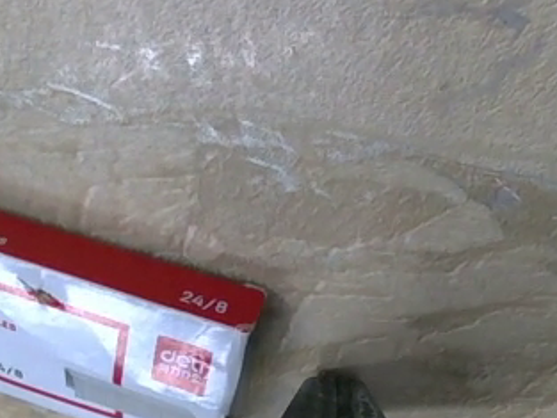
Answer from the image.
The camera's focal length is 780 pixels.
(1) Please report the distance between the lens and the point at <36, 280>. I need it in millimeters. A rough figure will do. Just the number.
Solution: 134
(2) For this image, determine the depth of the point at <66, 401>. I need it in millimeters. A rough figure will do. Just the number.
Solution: 150
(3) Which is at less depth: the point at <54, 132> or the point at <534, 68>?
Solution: point at <534, 68>
